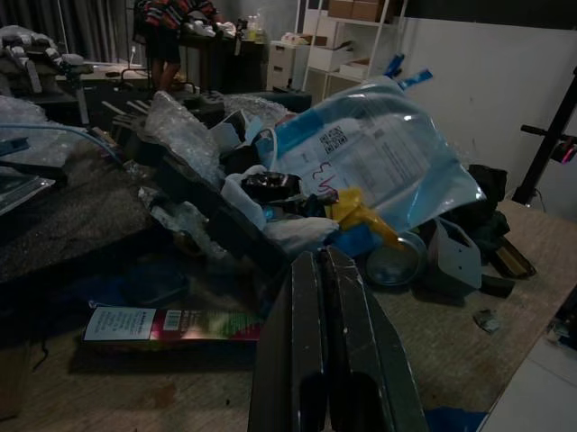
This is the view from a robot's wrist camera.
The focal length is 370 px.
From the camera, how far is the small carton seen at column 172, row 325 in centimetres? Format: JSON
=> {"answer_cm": 23}
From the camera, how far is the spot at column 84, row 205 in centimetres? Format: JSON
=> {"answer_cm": 29}
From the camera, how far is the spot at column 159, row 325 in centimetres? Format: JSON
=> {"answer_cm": 23}
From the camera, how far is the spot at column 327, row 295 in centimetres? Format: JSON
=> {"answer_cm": 8}
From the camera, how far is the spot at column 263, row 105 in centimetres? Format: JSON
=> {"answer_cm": 55}
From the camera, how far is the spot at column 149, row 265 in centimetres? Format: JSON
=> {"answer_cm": 29}
